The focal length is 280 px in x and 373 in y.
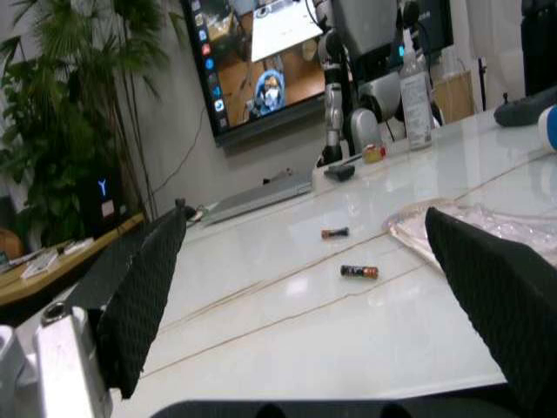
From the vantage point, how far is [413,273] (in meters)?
0.290

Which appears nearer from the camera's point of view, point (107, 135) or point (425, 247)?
point (425, 247)

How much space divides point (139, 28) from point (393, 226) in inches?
99.50

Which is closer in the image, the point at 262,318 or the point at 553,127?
the point at 262,318

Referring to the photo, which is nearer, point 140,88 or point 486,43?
point 486,43

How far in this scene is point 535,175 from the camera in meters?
0.375

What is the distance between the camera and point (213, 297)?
0.394 metres

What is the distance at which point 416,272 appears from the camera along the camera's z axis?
0.289 m

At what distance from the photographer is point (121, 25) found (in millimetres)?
2253

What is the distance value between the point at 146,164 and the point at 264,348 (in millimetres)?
2724

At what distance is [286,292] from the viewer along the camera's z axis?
342 mm

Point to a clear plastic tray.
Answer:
[487, 229]

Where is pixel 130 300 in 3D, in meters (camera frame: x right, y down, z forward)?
(-0.040, 0.019, 0.077)

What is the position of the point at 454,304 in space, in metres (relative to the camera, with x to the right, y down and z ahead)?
(0.151, 0.060, 0.236)

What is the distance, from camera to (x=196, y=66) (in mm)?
2340

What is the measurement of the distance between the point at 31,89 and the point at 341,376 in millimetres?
2610

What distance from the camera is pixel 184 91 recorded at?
2.473 metres

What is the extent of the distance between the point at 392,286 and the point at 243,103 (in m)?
2.243
